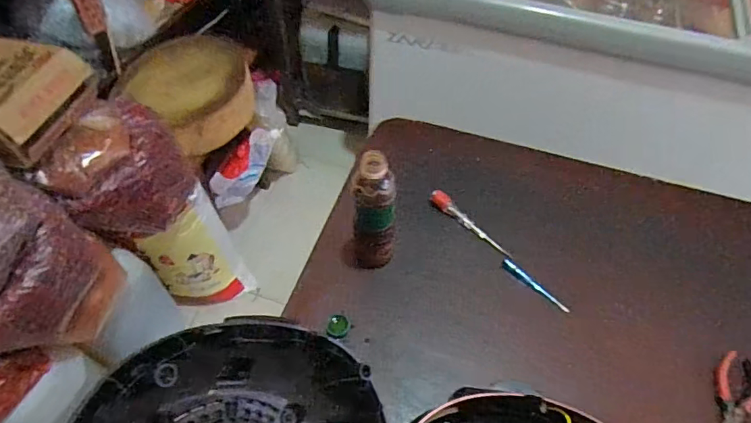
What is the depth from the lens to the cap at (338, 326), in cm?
68.4
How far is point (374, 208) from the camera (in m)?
0.647
